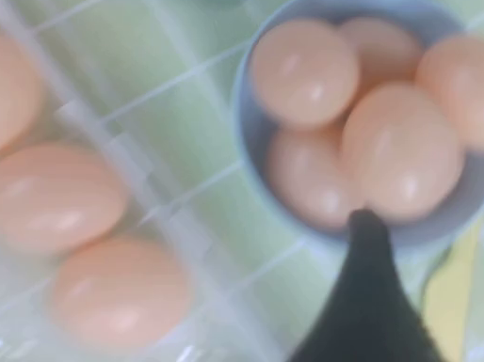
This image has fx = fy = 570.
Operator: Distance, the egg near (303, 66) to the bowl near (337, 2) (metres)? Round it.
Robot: Approx. 0.05 metres
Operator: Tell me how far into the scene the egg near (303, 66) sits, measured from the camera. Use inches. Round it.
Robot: Approx. 8 inches
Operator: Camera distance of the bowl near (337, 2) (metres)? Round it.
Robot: Approx. 0.25 metres
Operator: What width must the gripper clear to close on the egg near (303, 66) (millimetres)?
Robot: Approx. 42 millimetres
